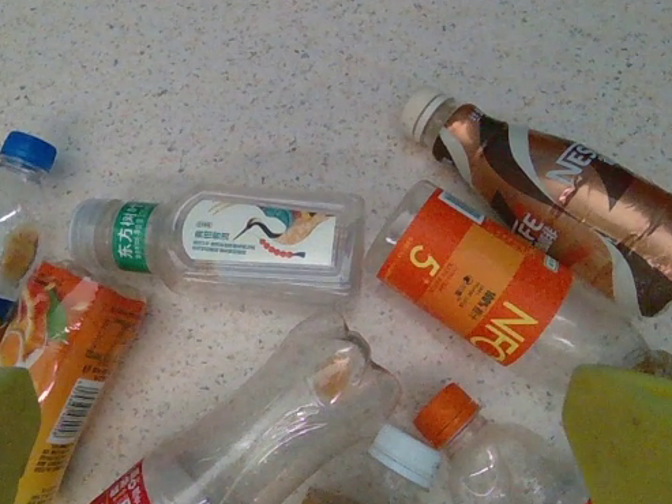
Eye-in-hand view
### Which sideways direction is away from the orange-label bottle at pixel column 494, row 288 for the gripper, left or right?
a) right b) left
b) left

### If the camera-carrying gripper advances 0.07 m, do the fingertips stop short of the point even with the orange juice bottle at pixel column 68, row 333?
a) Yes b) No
a) Yes

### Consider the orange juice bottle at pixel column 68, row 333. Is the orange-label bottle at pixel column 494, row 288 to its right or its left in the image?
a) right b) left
a) right

